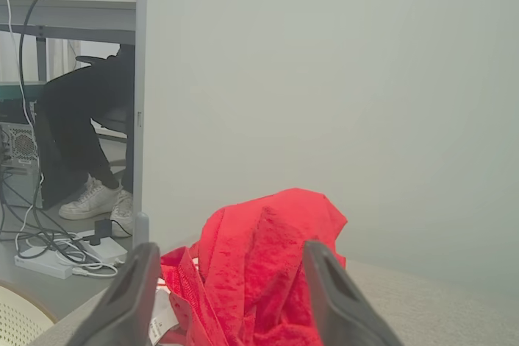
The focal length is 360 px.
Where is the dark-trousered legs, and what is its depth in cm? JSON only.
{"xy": [76, 124], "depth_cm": 152.1}
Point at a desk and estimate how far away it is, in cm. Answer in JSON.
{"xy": [23, 9], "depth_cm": 90.8}
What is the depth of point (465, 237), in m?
0.726
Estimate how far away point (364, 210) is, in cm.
77.8
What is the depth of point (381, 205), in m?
0.763
